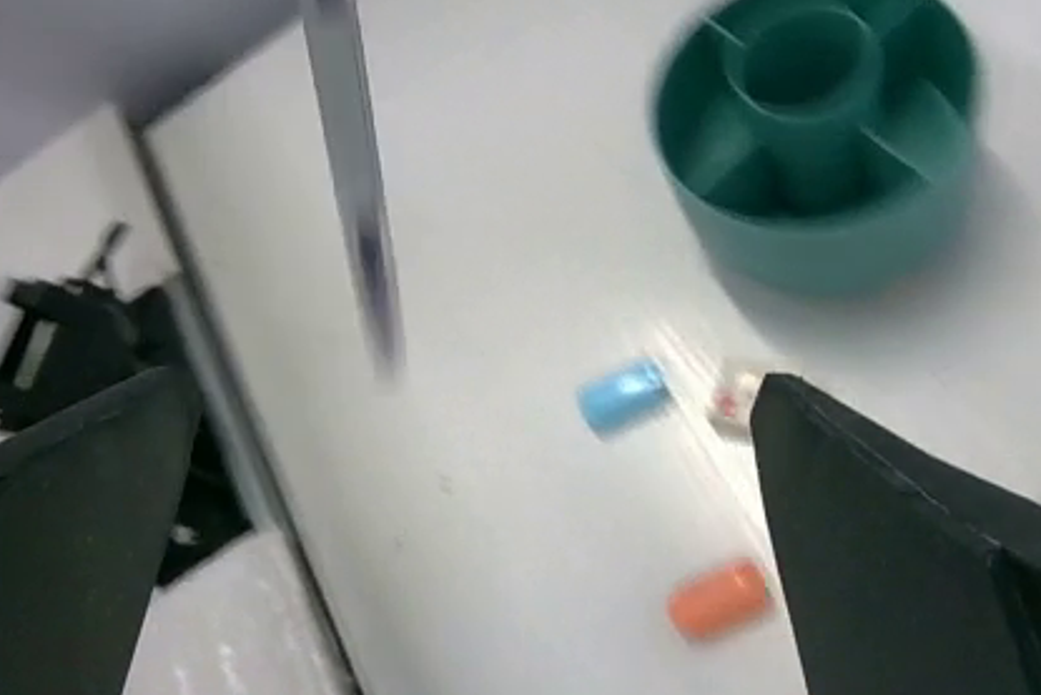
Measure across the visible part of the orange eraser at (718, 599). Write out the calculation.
Physical span: about 2.7 cm
Endpoints: (706, 570), (731, 628)
Span in the image = sqrt((731 - 706)^2 + (628 - 570)^2) = 63 px
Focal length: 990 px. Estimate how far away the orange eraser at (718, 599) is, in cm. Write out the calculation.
Depth = focal length * physical span / span in the image = 990 * 2.7 / 63 = 42.4 cm
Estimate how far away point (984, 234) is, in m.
0.490
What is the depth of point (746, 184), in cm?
46.7
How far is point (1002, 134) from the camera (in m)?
0.511
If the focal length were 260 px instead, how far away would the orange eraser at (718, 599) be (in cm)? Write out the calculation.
Depth = focal length * physical span / span in the image = 260 * 2.7 / 63 = 11.1 cm
